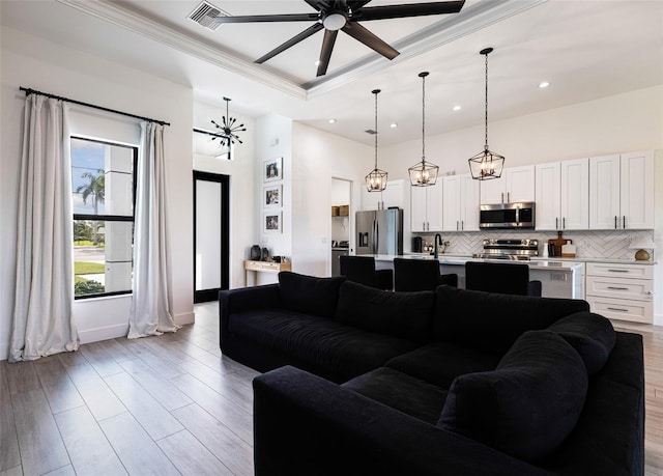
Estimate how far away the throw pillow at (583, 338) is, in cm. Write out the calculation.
Endpoints: (558, 320), (602, 368)
Actual size ≈ 26.9 cm
Size in the image = √((602 - 558)² + (368 - 320)²) = 65 px
Focal length ≈ 320 px
Depth = focal length × actual size / size in the image = 320 × 26.9 / 65 = 132.4 cm
